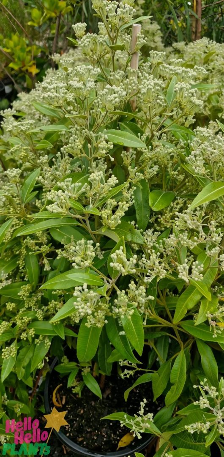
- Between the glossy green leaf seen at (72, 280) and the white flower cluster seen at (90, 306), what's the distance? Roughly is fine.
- Around 0.06 m, point to point.
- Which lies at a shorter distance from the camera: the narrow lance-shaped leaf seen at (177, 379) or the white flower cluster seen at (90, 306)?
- The white flower cluster, I think.
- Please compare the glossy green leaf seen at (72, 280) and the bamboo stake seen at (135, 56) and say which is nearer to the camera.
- Closer: the glossy green leaf
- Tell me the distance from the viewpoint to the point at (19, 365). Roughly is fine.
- 0.83 m from the camera.
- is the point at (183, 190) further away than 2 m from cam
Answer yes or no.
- No.
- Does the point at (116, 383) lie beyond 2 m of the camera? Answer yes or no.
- No.
